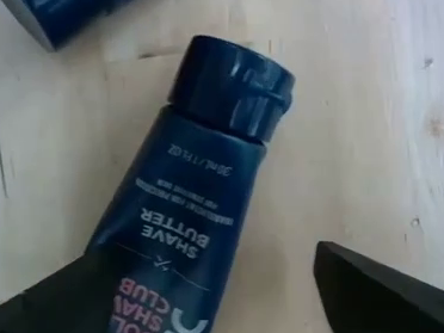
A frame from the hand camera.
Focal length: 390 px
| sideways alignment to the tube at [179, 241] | left: 12 millimetres |
